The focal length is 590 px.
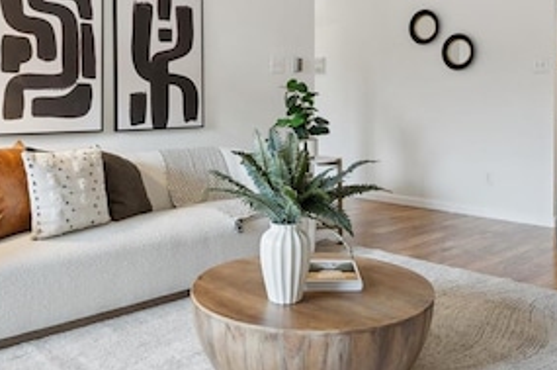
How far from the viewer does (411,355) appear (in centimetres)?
211

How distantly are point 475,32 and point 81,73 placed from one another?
3.52m

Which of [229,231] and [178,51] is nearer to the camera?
[229,231]

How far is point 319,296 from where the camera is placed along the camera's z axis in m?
2.27

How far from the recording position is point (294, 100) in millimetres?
4768

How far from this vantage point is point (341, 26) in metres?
6.48

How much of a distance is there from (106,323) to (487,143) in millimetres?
3755

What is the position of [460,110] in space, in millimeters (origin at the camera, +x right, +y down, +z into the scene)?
(1723, -713, 5494)

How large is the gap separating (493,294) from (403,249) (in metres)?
1.08

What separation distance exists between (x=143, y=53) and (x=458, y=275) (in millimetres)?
2452

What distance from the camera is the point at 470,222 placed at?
5204 millimetres

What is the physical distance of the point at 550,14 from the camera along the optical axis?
4720 mm

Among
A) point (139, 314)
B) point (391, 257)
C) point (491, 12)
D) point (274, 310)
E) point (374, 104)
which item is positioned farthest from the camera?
point (374, 104)

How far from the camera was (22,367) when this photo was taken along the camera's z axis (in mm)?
2492

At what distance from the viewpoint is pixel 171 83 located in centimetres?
409

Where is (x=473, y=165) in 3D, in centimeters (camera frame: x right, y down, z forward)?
(181, -20, 545)

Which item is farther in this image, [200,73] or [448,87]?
[448,87]

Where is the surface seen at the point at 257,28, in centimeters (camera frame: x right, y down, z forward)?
(-17, -125, 460)

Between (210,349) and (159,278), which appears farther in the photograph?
(159,278)

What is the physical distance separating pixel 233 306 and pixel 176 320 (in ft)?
2.96

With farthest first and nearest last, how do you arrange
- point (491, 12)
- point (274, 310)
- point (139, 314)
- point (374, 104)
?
1. point (374, 104)
2. point (491, 12)
3. point (139, 314)
4. point (274, 310)

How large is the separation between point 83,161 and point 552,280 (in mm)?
2718

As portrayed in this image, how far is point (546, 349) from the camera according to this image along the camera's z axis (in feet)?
8.41
